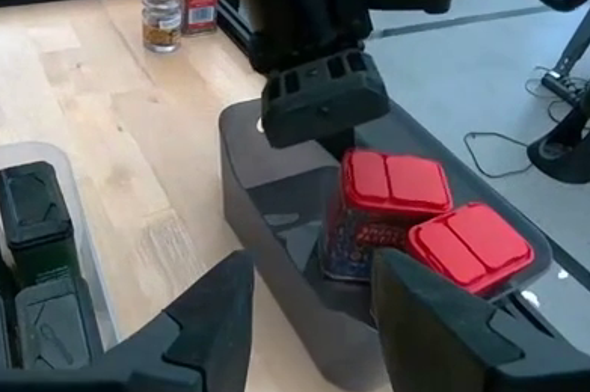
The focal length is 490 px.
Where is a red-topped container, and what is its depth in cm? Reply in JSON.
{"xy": [467, 243], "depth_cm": 27.2}
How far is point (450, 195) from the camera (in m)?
0.299
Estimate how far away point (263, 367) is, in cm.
29.3
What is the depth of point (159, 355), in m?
0.061
